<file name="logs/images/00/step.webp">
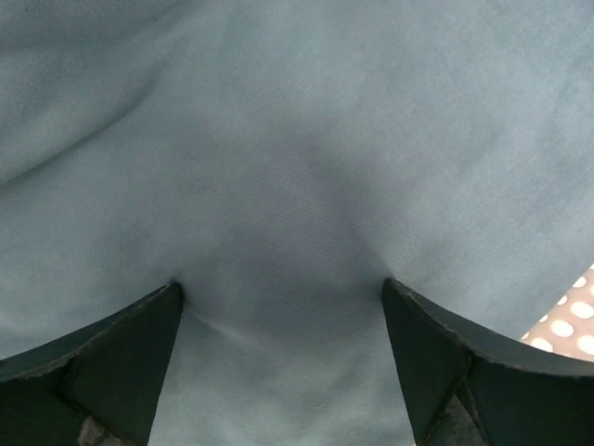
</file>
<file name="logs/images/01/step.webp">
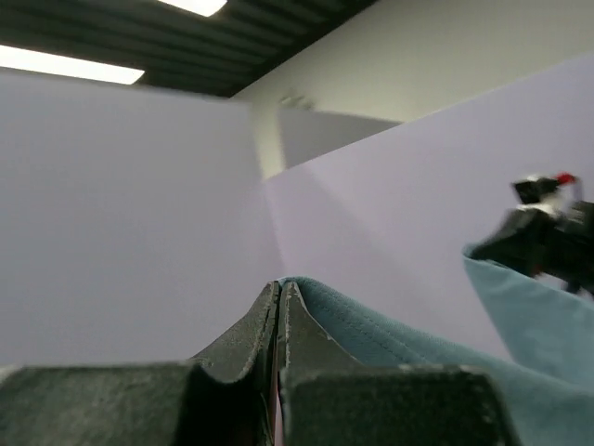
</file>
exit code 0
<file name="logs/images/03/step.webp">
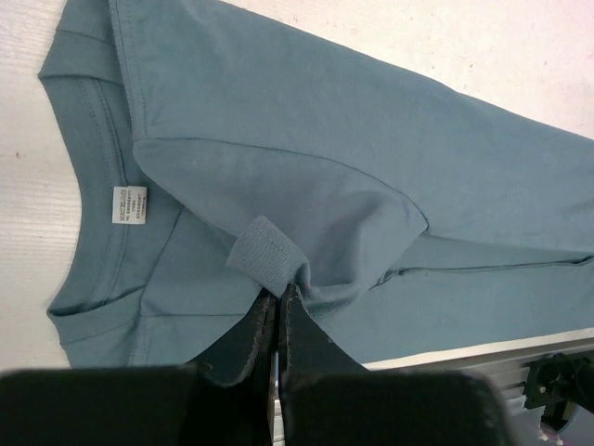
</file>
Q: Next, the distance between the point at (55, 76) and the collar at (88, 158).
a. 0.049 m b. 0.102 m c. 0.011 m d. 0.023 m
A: a
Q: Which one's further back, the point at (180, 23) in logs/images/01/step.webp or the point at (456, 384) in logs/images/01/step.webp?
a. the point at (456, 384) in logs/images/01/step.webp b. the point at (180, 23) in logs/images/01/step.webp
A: b
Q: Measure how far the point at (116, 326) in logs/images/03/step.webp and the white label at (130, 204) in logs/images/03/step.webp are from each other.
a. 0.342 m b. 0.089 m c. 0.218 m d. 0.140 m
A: b
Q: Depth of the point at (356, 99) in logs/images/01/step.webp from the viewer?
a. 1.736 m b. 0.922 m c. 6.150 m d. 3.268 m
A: d
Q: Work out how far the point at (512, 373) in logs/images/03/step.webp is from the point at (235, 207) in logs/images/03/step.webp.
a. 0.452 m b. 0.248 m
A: a
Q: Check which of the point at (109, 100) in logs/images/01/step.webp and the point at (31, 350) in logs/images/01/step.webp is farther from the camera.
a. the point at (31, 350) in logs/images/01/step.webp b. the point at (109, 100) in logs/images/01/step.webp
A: b
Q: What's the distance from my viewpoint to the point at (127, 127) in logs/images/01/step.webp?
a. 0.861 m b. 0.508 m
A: a
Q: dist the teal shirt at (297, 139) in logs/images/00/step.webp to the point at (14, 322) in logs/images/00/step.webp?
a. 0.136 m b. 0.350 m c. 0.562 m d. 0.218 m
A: a
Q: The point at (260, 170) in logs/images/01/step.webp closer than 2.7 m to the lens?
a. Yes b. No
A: a
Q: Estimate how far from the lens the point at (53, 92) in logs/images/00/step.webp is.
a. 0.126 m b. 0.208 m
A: a
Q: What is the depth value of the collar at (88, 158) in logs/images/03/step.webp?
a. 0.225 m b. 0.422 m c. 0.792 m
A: a
